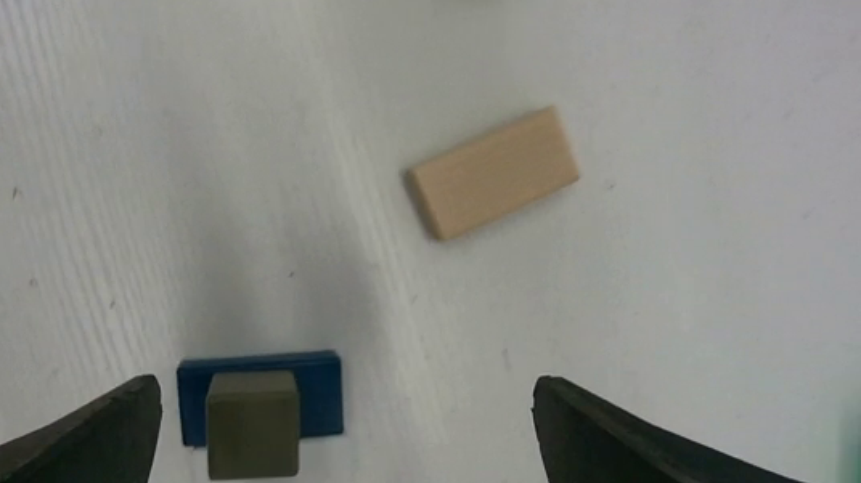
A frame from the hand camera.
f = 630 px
Say left or right: where is the gripper relative to the tan oblong wooden block at <493, 172> in the picture?
Answer:
left
State whether the tan oblong wooden block at <493, 172> lies to the right or left of the small tan wooden cube at <254, 426> as seen in the image.
Answer:
right
The flat dark blue wooden slab at <315, 384> is the destination. Which way should the tan oblong wooden block at <493, 172> be pushed: left or right?
Answer:
left
In the image, to move the tan oblong wooden block at <493, 172> to the small tan wooden cube at <254, 426>, is the direction down or up?
Answer:
down
To head to the tan oblong wooden block at <493, 172>, should the flat dark blue wooden slab at <315, 384> move down or up in the image?
Answer:
up
